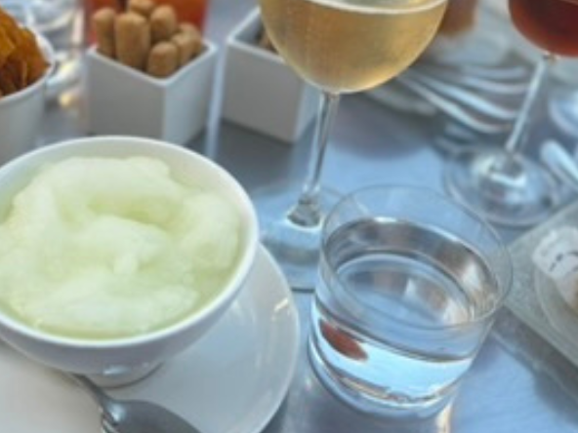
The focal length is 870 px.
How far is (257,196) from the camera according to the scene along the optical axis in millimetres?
671

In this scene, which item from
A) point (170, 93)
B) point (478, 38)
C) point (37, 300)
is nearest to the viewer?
point (37, 300)

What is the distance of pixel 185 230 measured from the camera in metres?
0.46

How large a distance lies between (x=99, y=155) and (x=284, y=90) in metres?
0.22

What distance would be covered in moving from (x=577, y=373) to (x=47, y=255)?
1.12 ft

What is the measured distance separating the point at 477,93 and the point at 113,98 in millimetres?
334

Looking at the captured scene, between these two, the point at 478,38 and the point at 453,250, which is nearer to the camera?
the point at 453,250

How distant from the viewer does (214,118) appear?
73cm

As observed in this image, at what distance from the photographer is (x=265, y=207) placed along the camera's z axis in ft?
2.18

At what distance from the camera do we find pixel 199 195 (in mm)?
487

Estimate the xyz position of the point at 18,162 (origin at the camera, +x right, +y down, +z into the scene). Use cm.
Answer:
(-15, -3, 48)

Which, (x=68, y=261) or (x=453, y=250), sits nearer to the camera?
(x=68, y=261)

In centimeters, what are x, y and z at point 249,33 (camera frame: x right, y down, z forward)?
(-3, -15, 71)

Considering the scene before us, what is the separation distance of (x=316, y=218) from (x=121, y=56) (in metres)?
0.19

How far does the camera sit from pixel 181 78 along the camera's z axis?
64 cm

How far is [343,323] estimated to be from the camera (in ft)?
1.62

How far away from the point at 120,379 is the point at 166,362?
0.10 feet

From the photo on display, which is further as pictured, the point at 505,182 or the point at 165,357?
the point at 505,182

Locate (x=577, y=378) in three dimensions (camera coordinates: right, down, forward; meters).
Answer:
(0.19, 0.10, 0.56)

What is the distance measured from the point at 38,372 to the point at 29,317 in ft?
0.27

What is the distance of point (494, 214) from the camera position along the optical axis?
69 cm

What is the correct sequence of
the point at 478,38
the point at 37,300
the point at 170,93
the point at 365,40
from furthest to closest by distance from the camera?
1. the point at 478,38
2. the point at 170,93
3. the point at 365,40
4. the point at 37,300

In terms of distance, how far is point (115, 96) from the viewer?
2.15 ft
